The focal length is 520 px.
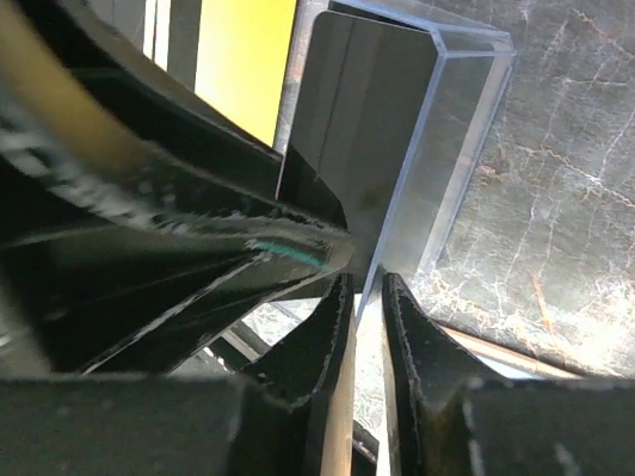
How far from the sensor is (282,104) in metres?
0.216

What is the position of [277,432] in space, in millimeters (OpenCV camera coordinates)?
(-3, 15, 42)

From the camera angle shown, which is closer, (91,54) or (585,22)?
(91,54)

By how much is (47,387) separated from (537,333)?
0.176 metres

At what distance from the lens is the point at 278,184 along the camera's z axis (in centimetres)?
14.0

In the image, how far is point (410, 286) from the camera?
0.207 metres

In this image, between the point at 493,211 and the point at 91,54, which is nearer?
the point at 91,54

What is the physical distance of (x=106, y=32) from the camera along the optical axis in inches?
3.91

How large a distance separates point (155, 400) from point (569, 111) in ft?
0.508

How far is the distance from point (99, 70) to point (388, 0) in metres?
0.116

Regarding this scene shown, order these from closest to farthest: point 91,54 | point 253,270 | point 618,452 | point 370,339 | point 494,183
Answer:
point 618,452 → point 91,54 → point 253,270 → point 494,183 → point 370,339

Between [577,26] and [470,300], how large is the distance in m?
0.101

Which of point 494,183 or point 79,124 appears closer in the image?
point 79,124

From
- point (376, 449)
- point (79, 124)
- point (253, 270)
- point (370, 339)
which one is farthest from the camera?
point (376, 449)

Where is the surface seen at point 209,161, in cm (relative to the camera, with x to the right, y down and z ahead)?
(-2.5, -1.8, 12.3)

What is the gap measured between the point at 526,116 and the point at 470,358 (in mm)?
106

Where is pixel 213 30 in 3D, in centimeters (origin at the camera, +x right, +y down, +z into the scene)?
(-4.3, -8.7, 21.8)

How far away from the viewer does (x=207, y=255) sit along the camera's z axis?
0.116 m

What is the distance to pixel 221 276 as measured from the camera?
0.120 m

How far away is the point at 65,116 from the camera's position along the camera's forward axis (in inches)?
2.60

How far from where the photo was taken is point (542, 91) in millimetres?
155

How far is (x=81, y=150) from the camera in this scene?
6.6 centimetres

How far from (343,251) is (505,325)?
8.1 centimetres
